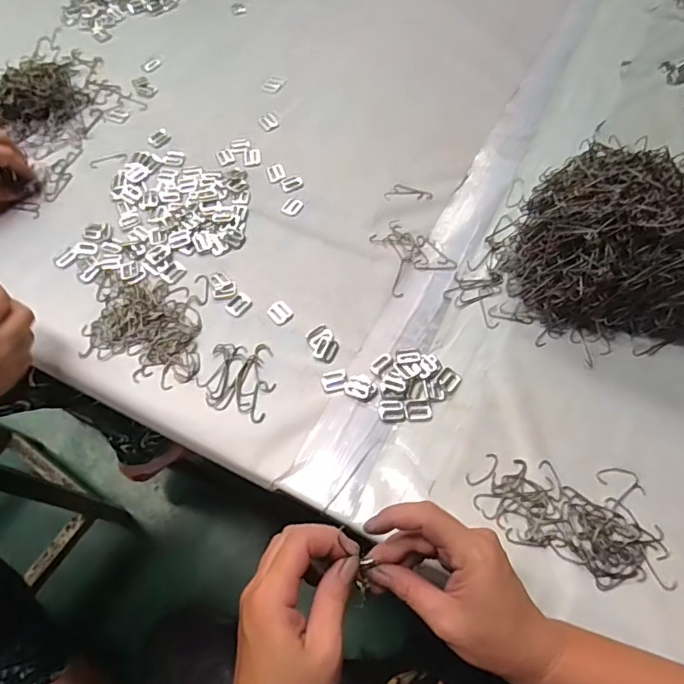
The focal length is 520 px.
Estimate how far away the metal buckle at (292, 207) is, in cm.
54.4
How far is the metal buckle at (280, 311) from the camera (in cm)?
48.8
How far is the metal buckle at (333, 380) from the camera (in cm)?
45.7
